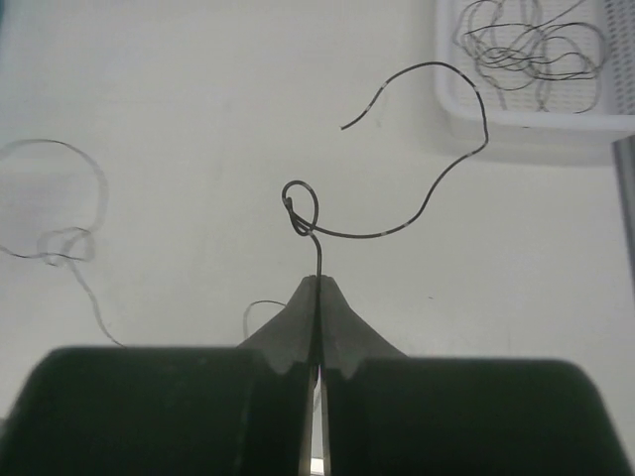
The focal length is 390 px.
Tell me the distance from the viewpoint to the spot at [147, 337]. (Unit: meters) The spot at [147, 337] sits about 0.475 m away.
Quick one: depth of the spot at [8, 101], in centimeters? Somewhere near 61.5 cm.
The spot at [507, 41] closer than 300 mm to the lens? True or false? false
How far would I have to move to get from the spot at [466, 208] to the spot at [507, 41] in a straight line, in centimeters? About 30.1 cm, straight-line.
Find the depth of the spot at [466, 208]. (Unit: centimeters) It's 51.3 cm away.
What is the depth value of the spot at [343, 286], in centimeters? Roughly 48.5 cm.
